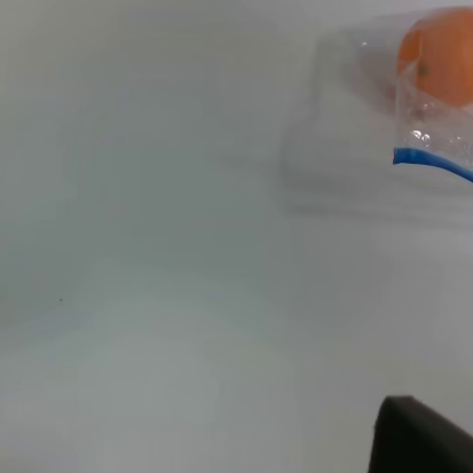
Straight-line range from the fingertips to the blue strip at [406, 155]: 400 mm.
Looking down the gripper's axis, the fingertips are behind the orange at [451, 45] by 364 mm.
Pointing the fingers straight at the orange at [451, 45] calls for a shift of 199 mm right and 38 mm up.
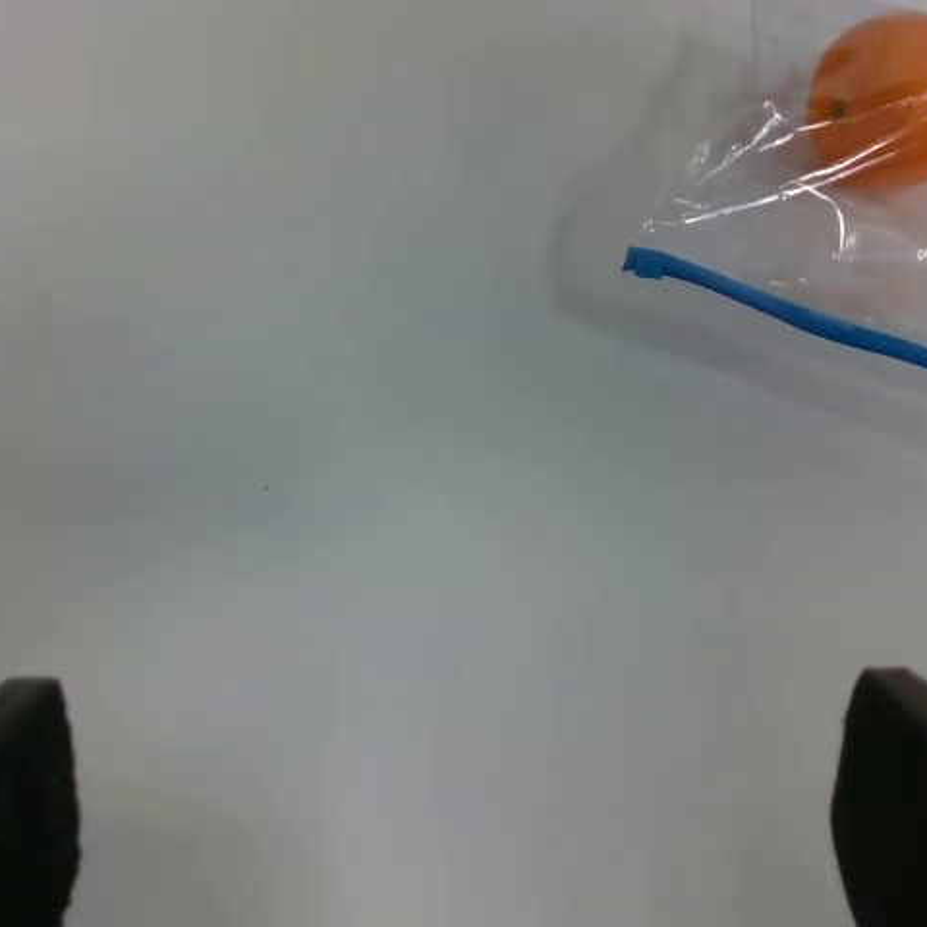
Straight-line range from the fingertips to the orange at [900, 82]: 426 mm.
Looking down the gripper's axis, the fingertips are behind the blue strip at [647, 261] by 361 mm.
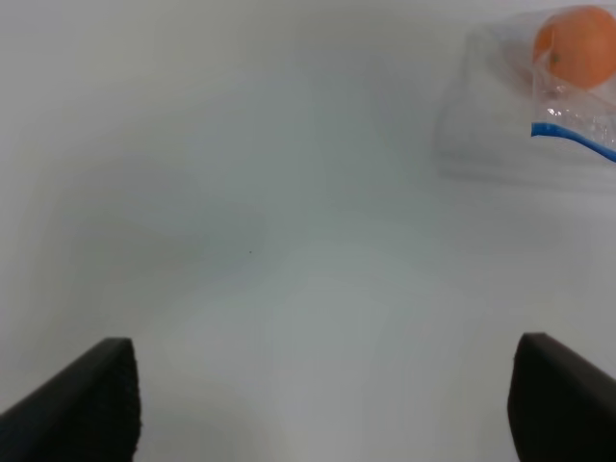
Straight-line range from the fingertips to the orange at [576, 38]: 416 mm.
